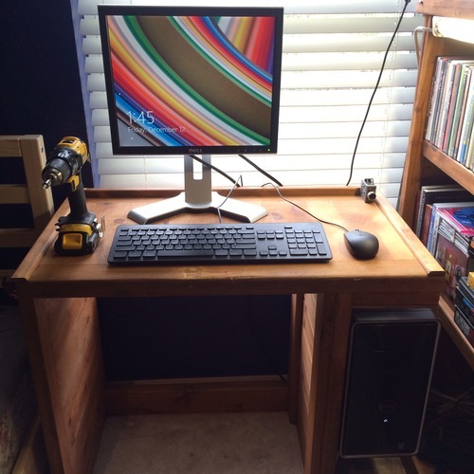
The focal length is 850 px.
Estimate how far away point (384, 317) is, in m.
1.71
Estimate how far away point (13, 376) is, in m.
1.83
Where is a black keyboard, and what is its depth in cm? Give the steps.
Position in the image: (218, 245)
Edge pixels: (112, 245), (326, 243)
Span in pixels = sqrt((326 - 112)^2 + (245 - 243)^2) = 214 px
Physical span: about 43.2 cm
Depth = focal length * physical span / span in pixels = 850 * 43.2 / 214 = 171.6 cm
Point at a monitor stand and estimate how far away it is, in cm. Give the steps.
Position in the image: (197, 199)
Edge pixels: (129, 211), (264, 208)
Span in pixels = sqrt((264 - 129)^2 + (211 - 208)^2) = 135 px
Physical span: about 30.1 cm
Depth = focal length * physical span / span in pixels = 850 * 30.1 / 135 = 189.5 cm
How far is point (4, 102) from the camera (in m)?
1.94
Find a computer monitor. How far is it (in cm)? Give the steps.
Position in the image: (193, 92)
Edge pixels: (178, 7), (212, 208)
Span in pixels = sqrt((212 - 178)^2 + (208 - 7)^2) = 204 px
Physical span: about 43.5 cm
Depth = focal length * physical span / span in pixels = 850 * 43.5 / 204 = 181.2 cm
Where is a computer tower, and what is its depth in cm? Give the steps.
Position in the image: (387, 380)
Edge pixels: (372, 456), (402, 310)
Span in pixels = sqrt((402 - 372)^2 + (456 - 310)^2) = 149 px
Physical span: about 31.1 cm
Depth = focal length * physical span / span in pixels = 850 * 31.1 / 149 = 177.4 cm
